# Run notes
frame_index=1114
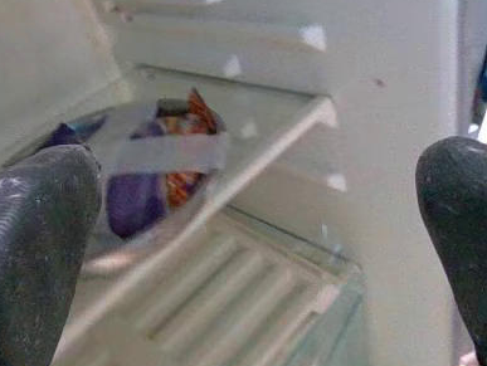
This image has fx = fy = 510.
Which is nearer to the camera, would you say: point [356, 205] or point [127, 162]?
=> Point [127, 162] is in front.
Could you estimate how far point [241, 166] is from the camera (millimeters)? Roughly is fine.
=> About 305 mm.
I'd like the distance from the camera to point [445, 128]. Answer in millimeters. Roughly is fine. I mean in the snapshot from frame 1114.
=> It's 320 mm away.
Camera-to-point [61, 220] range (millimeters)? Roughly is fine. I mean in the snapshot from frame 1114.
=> 81 mm.
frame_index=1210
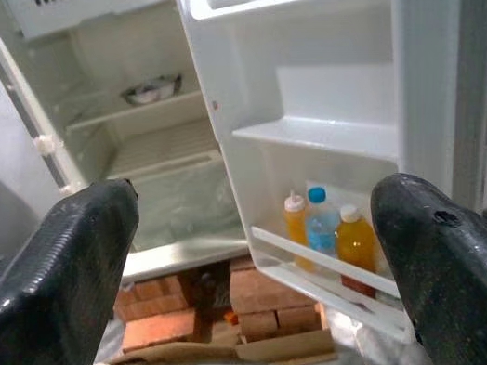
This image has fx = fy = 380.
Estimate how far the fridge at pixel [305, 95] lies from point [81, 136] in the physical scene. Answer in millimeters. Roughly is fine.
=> I'd say 605 mm.
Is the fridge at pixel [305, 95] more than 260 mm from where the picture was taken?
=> Yes
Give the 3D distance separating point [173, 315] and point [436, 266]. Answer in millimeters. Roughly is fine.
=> They're about 1083 mm apart.
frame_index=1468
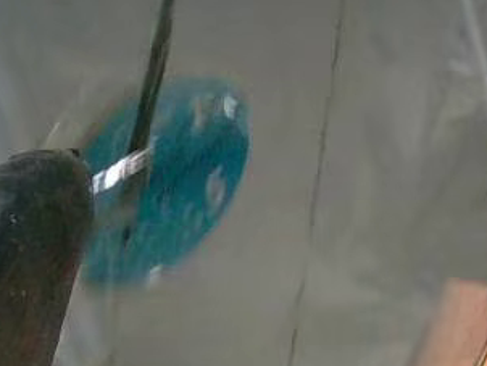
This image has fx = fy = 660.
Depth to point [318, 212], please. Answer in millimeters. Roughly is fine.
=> The camera is 292 mm from point [318, 212].
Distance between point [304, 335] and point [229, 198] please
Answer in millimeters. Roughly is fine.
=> It's about 128 mm.
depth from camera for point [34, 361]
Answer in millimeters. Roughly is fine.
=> I'd estimate 82 mm.
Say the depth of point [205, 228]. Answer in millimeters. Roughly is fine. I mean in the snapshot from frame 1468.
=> Estimated at 218 mm.
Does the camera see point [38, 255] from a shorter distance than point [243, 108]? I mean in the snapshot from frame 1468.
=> Yes
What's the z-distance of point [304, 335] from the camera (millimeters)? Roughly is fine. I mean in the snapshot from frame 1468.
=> Close to 326 mm.
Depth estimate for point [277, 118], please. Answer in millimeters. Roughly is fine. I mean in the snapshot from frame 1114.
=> It's 390 mm away.
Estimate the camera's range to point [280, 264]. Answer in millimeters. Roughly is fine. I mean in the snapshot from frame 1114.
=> Around 471 mm.
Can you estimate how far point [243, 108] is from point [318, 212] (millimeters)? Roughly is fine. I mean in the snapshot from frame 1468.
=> approx 94 mm
